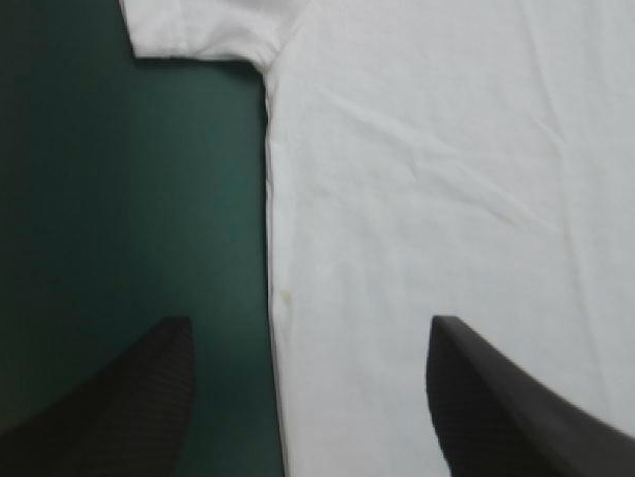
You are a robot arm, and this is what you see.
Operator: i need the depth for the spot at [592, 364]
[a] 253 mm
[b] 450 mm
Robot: a
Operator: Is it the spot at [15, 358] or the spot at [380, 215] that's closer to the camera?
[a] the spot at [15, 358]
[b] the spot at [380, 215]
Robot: a
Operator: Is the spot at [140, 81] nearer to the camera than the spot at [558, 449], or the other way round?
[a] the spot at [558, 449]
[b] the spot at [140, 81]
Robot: a
